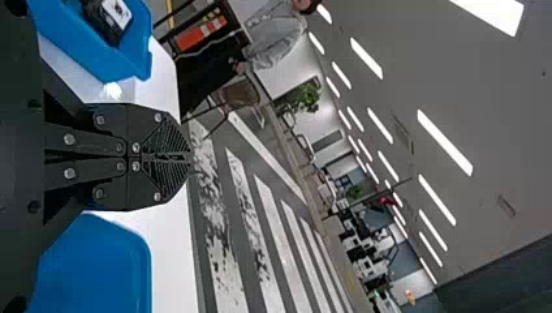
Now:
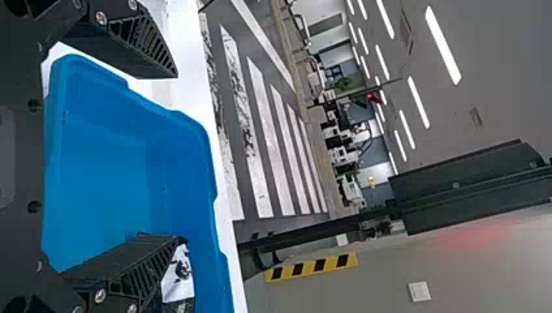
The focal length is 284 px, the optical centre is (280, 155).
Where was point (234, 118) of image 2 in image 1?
[244, 237]
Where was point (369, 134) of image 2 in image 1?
[392, 241]
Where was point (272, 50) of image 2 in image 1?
[279, 167]
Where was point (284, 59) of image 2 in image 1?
[292, 174]
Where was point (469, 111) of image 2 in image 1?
[496, 201]
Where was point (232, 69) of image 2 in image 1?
[239, 188]
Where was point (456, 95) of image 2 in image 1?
[474, 186]
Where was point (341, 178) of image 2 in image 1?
[373, 295]
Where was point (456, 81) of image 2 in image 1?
[469, 172]
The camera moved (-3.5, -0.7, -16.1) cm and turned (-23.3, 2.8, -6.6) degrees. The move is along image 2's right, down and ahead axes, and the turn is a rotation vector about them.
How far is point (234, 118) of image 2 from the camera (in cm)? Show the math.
Same point in image 1: (244, 237)
Lens distortion: small
Corrected for the turn = (244, 237) rotated by (23.3, -2.8, 6.6) degrees = (229, 114)
Disparity in x = 229 − 234 = -5 px, too small to triangulate
Depth by eye ≈ 286.7 cm
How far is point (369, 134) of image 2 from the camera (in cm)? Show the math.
Same point in image 1: (392, 241)
Lens distortion: small
Corrected for the turn = (392, 241) rotated by (23.3, -2.8, 6.6) degrees = (368, 133)
Disparity in x = 368 − 369 = -1 px, too small to triangulate
Depth by eye ≈ 1026.4 cm
